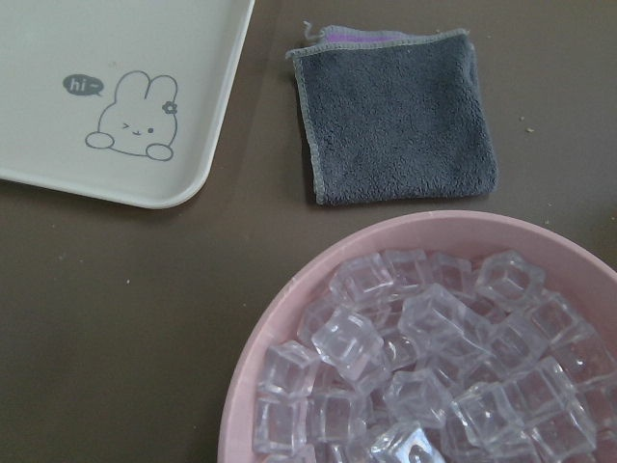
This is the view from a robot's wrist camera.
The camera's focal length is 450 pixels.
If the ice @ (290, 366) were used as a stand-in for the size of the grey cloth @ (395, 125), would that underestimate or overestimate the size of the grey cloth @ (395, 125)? underestimate
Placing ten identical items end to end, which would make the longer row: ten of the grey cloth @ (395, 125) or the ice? the grey cloth
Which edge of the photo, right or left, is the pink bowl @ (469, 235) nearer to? right
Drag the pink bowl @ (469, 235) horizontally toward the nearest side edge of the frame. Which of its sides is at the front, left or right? right
